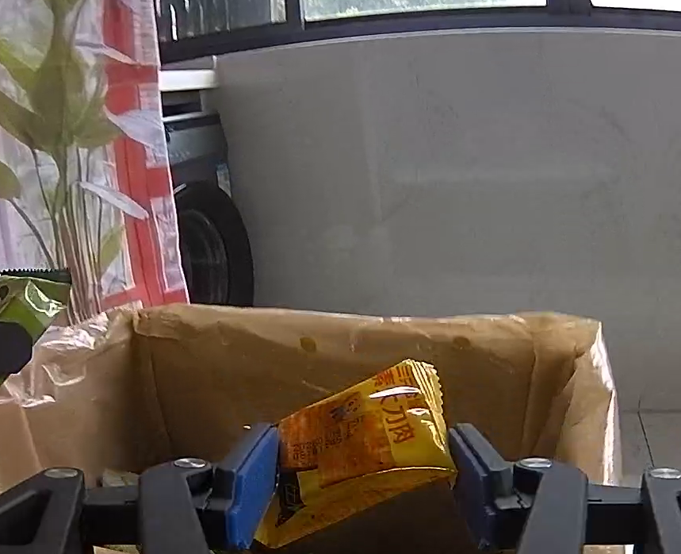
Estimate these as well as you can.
<question>So how far away from us is point [481, 283] in this picture (metres)? No need to be exact.</question>
<answer>1.5 m from the camera.</answer>
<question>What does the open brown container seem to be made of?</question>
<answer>It seems to be made of brown paper.</answer>
<question>Now find how far point [338, 236] is from the tilted yellow-orange snack packet @ [364, 444]. Answer in metres. No need to be exact.</question>
<answer>Looks like 1.4 m.</answer>
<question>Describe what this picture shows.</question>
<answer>A gripper holds a shiny yellow-orange packet over an open brown paper container, with a leafy plant, a machine with a round door and a plain grey wall behind.</answer>
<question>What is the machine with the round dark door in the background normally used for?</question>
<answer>It looks like a front-loading washing machine, which is normally used for washing clothes.</answer>
